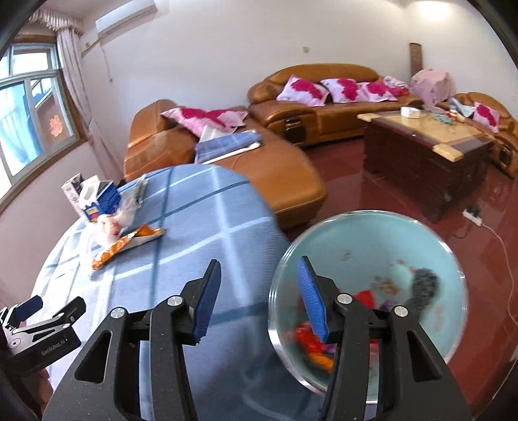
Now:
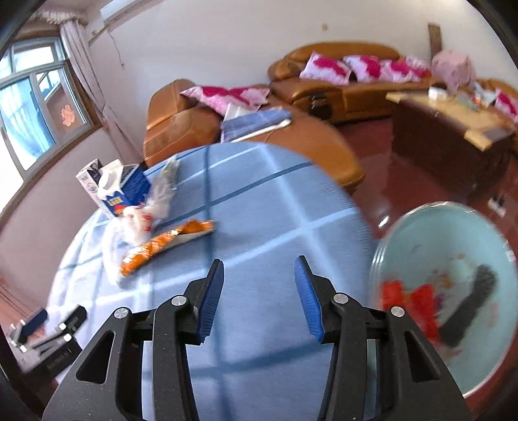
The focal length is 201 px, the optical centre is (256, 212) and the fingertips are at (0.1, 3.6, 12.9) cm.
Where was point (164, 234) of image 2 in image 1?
[125, 237]
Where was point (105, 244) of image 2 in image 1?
[82, 247]
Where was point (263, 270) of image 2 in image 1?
[189, 263]
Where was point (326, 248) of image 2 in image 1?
[236, 248]
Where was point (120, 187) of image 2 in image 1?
[97, 199]
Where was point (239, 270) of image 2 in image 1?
[173, 264]
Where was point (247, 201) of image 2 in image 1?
[191, 213]
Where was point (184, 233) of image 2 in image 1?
[138, 236]
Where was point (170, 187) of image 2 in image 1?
[136, 200]
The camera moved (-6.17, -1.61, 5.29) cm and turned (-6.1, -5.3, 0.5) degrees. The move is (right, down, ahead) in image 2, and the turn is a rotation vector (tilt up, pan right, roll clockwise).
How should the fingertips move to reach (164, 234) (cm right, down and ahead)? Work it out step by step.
Match in image 1: (125, 237)
Lens distortion: too large to triangulate
Depth by eye: about 21.8 cm
Right of the camera: about -10.8 cm
Down from the camera: about 2.6 cm
From the fingertips = (right, down, depth) - fingertips = (-10.8, 2.6, 21.8) - (0.1, 3.6, 12.9) = (-10.9, -1.0, 8.9) cm
Would closing now pinch that exact spot? no
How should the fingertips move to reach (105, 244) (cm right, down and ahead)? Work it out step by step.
Match in image 1: (82, 247)
Lens distortion: too large to triangulate
Depth by eye: about 22.2 cm
Right of the camera: about -21.3 cm
Down from the camera: about 4.5 cm
From the fingertips = (right, down, depth) - fingertips = (-21.3, 4.5, 22.2) - (0.1, 3.6, 12.9) = (-21.4, 0.9, 9.3) cm
Would closing now pinch that exact spot? no
